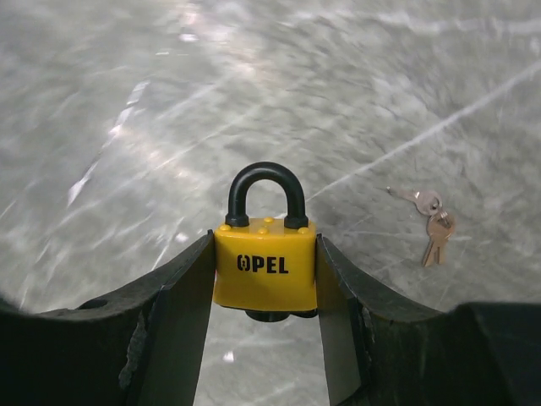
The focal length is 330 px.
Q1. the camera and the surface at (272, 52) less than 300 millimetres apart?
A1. yes

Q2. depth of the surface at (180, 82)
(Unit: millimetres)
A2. 232 millimetres

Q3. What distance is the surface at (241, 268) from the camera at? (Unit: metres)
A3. 0.138 metres

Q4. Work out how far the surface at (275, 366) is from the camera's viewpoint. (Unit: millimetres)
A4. 270 millimetres

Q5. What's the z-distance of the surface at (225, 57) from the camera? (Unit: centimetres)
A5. 22.7 centimetres

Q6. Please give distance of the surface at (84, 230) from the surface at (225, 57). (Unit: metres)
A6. 0.169 metres

